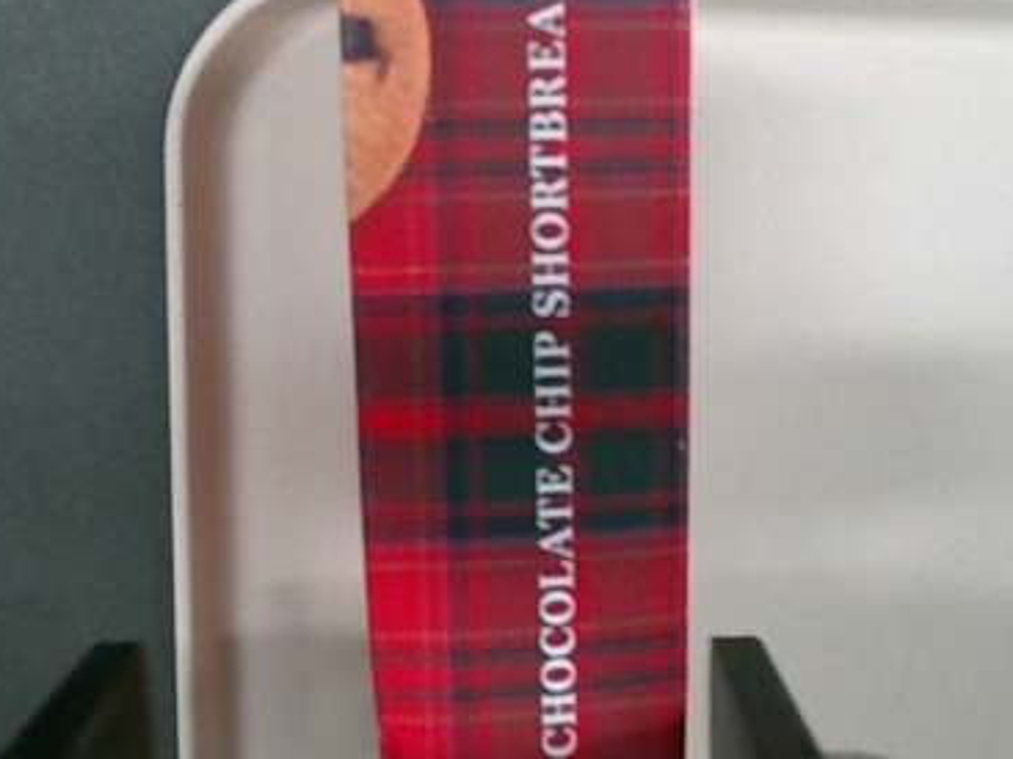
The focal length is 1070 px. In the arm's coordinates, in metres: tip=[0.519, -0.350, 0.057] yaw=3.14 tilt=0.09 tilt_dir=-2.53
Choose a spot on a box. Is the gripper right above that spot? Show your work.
Box: at (520, 437)
Where the gripper would land: (420, 652)
Error right in the picture ≈ 0.012 m
Error up in the picture ≈ 0.040 m
Picture right, in the arm's axes = (cos(yaw), sin(yaw)) = (cos(3.14), sin(3.14)) = (-1.000, 0.002)
Picture up, in the arm's axes = (-sin(yaw), cos(yaw)) = (-0.002, -1.000)
Move = error right × picture right + error up × picture up = 0.012 × (-1.000, 0.002) + 0.040 × (-0.002, -1.000) = (-0.012, -0.040) m
Target = tip + move = (0.519, -0.350) + (-0.012, -0.040) = (0.507, -0.390) m
Distance to move = √((-0.012)² + (-0.040)²) = 0.042 m
Lined up (within 0.02 m)? 0.042 ≥ 0.02, so no
